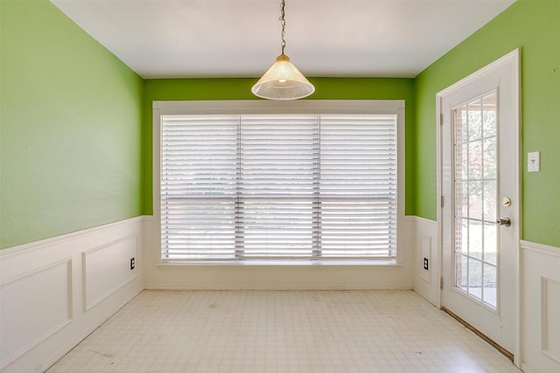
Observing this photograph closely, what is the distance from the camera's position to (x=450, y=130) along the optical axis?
2.67 m

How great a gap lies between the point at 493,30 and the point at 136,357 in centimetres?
362

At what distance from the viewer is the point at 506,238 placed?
2049 millimetres

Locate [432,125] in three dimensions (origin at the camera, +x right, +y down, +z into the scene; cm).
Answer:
(161, -64, 293)

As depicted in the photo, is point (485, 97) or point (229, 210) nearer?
point (485, 97)

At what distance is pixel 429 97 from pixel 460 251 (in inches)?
63.5

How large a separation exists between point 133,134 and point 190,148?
0.62 metres

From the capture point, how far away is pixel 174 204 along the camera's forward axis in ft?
10.9

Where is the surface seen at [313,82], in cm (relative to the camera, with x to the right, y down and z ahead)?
(39, -122, 326)

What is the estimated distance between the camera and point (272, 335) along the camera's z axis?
7.60ft

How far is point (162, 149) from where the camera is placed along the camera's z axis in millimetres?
3301

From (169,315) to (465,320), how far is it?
2.70m

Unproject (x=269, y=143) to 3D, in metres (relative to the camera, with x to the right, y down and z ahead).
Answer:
(-0.13, -0.51, 3.29)

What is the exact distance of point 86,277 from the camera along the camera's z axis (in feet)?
7.59

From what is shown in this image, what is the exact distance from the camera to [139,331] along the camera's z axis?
238cm

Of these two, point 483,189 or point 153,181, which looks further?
point 153,181

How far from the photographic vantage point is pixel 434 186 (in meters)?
2.89

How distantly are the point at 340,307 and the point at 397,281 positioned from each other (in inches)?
36.0

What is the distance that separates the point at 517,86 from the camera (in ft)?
6.32

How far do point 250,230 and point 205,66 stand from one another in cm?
189

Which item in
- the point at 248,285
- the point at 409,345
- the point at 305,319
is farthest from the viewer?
the point at 248,285

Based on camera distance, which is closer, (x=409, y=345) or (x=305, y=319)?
(x=409, y=345)

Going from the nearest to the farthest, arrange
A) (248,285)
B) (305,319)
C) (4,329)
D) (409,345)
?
(4,329) → (409,345) → (305,319) → (248,285)
